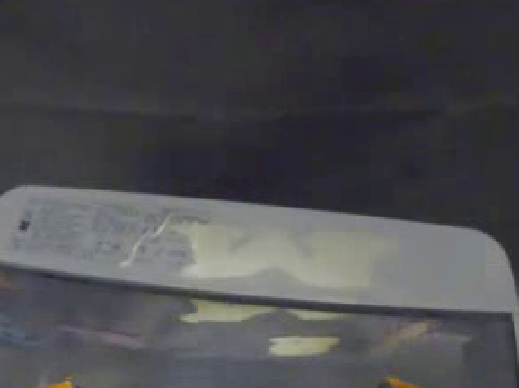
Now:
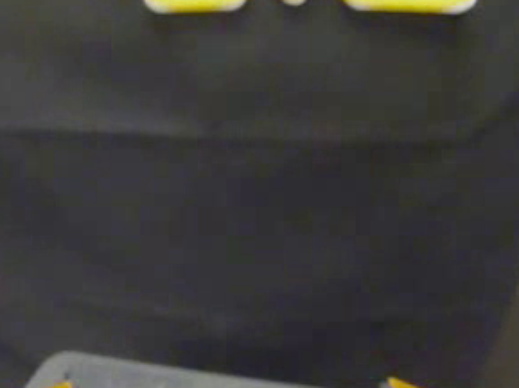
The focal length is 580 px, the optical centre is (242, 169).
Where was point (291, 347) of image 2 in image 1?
[304, 153]
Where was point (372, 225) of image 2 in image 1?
out of view
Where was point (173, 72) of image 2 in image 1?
out of view
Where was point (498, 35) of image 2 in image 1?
out of view
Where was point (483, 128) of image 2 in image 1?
out of view
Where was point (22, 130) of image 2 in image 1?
out of view
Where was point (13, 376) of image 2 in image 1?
out of view
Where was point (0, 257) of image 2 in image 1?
out of view
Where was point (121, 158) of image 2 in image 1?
out of view
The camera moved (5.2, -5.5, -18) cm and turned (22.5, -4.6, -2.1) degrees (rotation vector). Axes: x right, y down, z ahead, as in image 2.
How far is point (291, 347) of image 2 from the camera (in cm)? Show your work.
Same point in image 1: (304, 153)
Lens distortion: too large to triangulate
Depth ≈ 83.2 cm
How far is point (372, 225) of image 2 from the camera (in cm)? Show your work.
Same point in image 1: out of view, so can't triangulate
Depth ≈ 72.2 cm
